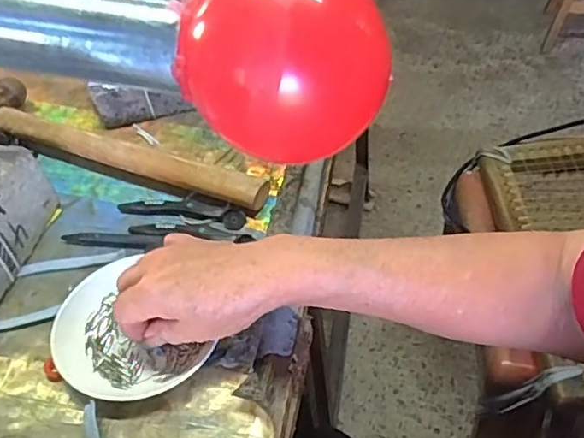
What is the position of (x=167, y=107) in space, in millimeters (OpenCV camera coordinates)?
(-120, -105, 590)

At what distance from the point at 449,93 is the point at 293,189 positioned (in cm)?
102.5

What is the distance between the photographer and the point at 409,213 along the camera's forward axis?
3.899ft

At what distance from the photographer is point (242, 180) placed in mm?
488

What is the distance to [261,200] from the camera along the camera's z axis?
48.1 centimetres

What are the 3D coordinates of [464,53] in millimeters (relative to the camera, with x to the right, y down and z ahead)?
(439, -408, 1503)

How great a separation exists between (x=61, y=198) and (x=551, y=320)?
0.410 metres

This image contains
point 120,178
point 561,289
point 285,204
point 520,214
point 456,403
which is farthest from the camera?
point 456,403

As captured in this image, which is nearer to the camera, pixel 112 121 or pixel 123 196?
pixel 123 196

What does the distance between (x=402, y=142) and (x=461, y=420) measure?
66.4cm

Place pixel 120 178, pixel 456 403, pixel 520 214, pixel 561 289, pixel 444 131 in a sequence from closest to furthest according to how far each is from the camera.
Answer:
pixel 561 289
pixel 120 178
pixel 520 214
pixel 456 403
pixel 444 131

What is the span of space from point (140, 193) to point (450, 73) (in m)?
1.121

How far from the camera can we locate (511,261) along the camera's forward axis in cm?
34.6

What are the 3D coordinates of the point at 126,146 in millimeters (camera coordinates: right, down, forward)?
(-145, -61, 530)

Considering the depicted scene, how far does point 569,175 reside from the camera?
0.666 meters

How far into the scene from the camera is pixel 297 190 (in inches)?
19.26

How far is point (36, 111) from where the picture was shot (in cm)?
60.8

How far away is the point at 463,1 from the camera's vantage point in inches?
64.82

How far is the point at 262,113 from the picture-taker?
4.00 inches

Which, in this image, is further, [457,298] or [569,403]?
[569,403]

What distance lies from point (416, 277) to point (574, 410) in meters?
0.245

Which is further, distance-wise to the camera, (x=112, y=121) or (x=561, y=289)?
(x=112, y=121)

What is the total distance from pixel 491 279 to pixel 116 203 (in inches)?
12.81
